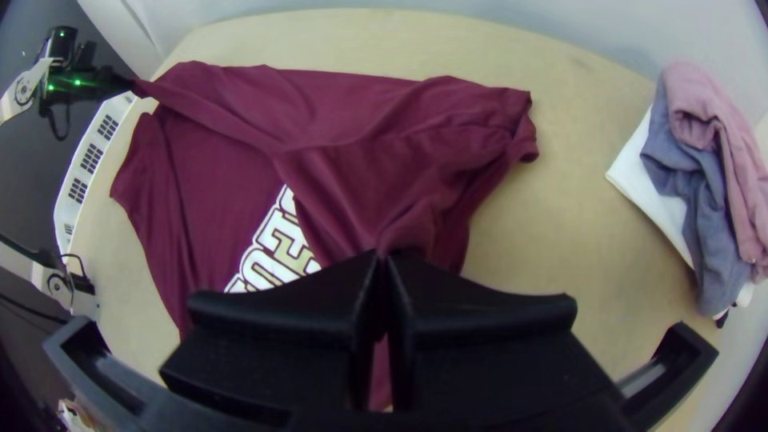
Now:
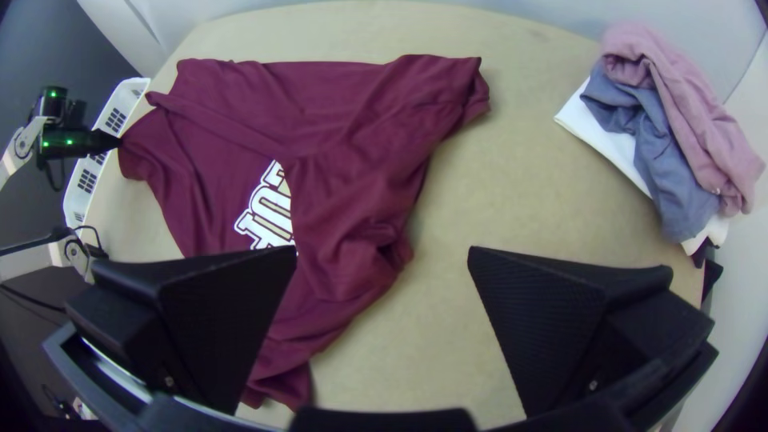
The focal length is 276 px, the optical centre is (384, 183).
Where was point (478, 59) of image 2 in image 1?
[528, 93]
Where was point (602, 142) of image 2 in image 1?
[656, 209]
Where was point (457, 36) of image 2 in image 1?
[493, 59]
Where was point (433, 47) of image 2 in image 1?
[465, 72]
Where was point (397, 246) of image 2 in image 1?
hidden
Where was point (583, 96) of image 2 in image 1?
[643, 154]
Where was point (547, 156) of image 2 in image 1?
[596, 222]
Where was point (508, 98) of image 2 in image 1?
[555, 146]
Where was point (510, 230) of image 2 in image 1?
hidden
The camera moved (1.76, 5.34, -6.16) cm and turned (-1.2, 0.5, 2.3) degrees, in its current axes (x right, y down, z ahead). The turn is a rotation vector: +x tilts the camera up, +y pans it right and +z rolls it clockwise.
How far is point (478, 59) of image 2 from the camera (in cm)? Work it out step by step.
Match in image 1: (528, 93)
Lens distortion: too large to triangulate
Depth by eye ~ 28.6 cm
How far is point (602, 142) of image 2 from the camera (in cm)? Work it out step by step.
Match in image 1: (656, 209)
Lens distortion: too large to triangulate
Depth by eye ~ 22.7 cm
